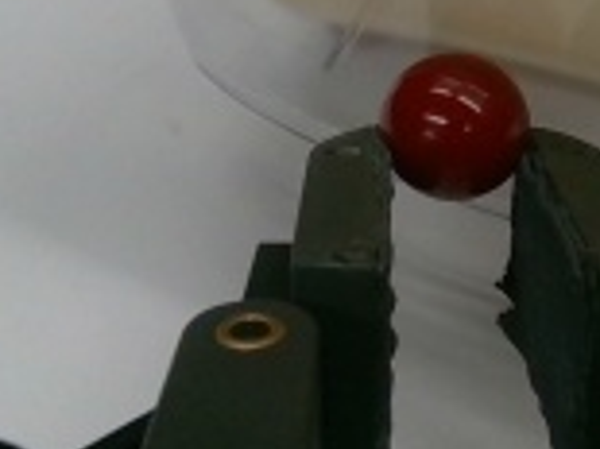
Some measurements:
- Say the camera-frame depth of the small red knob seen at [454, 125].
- Around 3.8 inches.
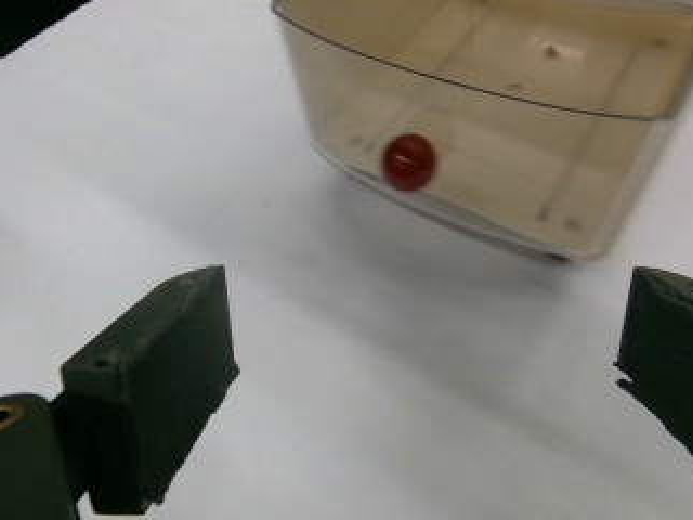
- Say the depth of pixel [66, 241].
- Around 8.8 inches.
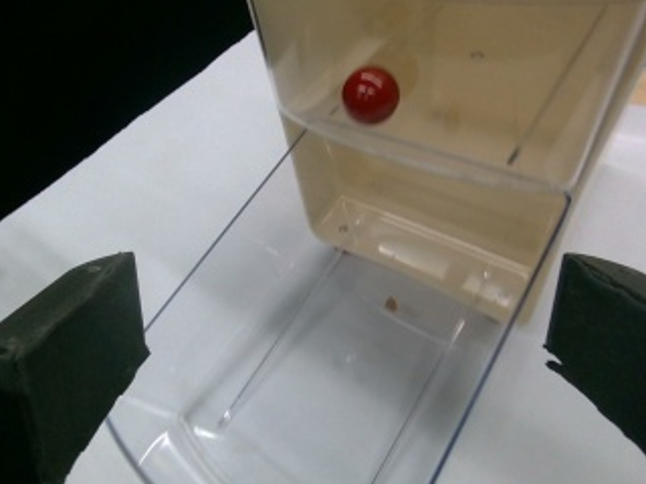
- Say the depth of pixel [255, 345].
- Around 9.3 inches.
